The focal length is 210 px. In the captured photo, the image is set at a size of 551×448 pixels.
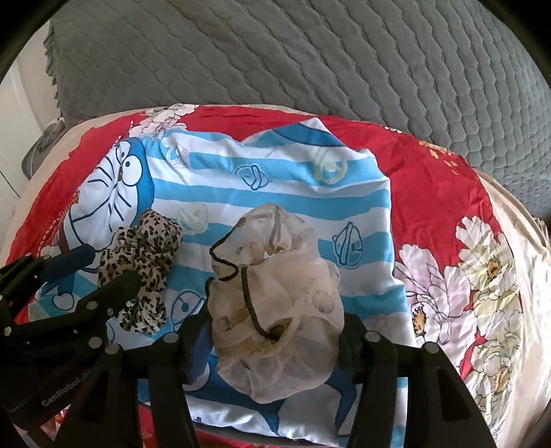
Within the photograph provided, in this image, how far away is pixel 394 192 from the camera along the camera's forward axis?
0.207 meters

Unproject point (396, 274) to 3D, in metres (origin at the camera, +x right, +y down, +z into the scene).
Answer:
(0.107, 0.030, 0.163)

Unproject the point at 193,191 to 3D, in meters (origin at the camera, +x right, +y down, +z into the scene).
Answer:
(-0.084, -0.051, 0.207)

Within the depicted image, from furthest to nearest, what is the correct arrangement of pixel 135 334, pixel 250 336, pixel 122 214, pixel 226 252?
1. pixel 122 214
2. pixel 135 334
3. pixel 226 252
4. pixel 250 336

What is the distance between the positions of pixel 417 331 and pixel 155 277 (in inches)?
8.44

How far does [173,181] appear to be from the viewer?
0.209m

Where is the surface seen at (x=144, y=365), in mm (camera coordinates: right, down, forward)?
(-50, 48, 60)

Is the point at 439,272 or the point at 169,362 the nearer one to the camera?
the point at 169,362

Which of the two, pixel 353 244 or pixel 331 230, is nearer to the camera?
pixel 353 244

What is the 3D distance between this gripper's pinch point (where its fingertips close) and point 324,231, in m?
0.083

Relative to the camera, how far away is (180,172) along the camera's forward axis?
20.5 centimetres

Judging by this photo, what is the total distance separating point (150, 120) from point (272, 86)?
22.4 centimetres

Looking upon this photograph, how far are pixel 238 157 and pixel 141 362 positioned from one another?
0.578 ft

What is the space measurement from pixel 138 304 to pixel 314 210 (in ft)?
0.563

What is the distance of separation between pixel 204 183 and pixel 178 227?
0.227ft

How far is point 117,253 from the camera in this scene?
141mm

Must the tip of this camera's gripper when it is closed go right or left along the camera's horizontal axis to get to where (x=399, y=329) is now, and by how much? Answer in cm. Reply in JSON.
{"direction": "right", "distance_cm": 7.1}

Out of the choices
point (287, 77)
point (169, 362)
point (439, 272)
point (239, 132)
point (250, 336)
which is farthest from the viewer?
point (287, 77)

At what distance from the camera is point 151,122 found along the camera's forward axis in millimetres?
262

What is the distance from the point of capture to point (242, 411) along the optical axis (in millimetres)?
96

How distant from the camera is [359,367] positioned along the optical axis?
0.065m

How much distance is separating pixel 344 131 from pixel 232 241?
238 mm

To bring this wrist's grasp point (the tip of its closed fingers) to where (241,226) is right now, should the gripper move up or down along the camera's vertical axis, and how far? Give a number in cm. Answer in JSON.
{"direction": "up", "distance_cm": 4.4}

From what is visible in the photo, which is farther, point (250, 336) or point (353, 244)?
point (353, 244)

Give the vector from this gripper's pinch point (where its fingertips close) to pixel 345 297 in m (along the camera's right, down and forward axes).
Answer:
(0.054, 0.008, 0.025)

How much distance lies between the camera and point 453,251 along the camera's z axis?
16.9 centimetres

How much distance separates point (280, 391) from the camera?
0.264ft
